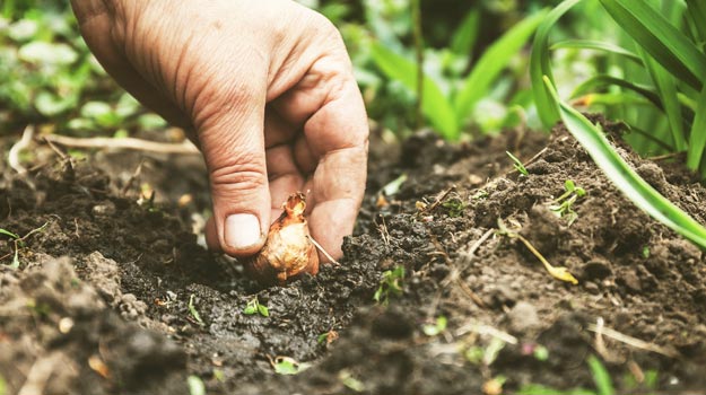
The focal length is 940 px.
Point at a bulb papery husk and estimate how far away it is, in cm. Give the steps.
Pixel: (286, 247)
Edges: (270, 284), (303, 194)
Size in pixels = √((303 − 270)² + (284 − 194)²) = 96 px
Actual size ≈ 3.9 cm
Distance from the camera = focal length × actual size / size in pixels = 940 × 3.9 / 96 = 38.2 cm
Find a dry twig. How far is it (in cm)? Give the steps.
Pixel: (125, 145)
Edges: (45, 138), (198, 149)
Size in pixels = √((198 − 45)² + (149 − 138)²) = 153 px
Actual size ≈ 8.4 cm
Distance from the camera = focal length × actual size / size in pixels = 940 × 8.4 / 153 = 51.6 cm
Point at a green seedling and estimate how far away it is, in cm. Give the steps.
Pixel: (567, 201)
Edges: (561, 217), (573, 182)
Size in pixels = √((573 − 561)² + (217 − 182)²) = 37 px
Actual size ≈ 1.4 cm
Distance from the camera = focal length × actual size / size in pixels = 940 × 1.4 / 37 = 35.6 cm
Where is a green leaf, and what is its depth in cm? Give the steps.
Pixel: (493, 66)
Edges: (456, 122), (542, 11)
Size in pixels = √((542 − 456)² + (122 − 11)²) = 140 px
Actual size ≈ 8.3 cm
Distance from the camera = focal length × actual size / size in pixels = 940 × 8.3 / 140 = 55.7 cm
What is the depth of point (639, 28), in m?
0.379
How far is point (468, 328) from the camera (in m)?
0.317
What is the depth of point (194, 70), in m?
0.374
